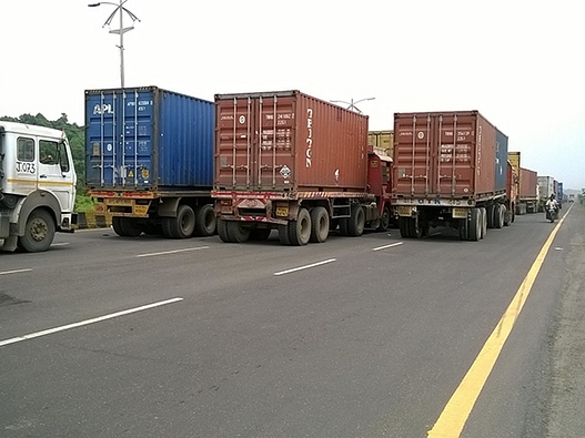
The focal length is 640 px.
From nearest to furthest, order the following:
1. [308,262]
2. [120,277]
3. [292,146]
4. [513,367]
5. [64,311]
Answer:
1. [513,367]
2. [64,311]
3. [120,277]
4. [308,262]
5. [292,146]

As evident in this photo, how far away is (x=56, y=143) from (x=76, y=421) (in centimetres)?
1126

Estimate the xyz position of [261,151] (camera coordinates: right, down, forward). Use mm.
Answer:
(-834, -1814, 17112)

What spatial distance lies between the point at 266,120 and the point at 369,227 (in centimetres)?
999

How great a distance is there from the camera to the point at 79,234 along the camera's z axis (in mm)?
20258

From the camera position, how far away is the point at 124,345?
244 inches

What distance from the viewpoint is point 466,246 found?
18.1m

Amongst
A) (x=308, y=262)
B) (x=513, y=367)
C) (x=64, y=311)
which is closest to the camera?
(x=513, y=367)

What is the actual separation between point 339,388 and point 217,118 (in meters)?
13.4

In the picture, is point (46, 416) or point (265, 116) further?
point (265, 116)

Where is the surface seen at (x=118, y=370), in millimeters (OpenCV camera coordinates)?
(-1474, 1286, 5378)

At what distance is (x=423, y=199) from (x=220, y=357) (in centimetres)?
1474

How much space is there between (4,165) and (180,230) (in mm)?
6606

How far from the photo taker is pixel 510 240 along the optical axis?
21321 mm

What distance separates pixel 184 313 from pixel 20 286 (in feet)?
10.1

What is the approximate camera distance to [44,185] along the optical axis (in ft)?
45.7

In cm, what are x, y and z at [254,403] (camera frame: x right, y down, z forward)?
(-28, 136, 471)

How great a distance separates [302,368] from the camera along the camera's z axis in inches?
221

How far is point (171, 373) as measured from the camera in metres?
5.36

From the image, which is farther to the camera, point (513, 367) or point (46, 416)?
point (513, 367)

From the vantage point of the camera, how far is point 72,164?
578 inches

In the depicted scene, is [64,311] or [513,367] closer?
[513,367]

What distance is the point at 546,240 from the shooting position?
21.8 meters
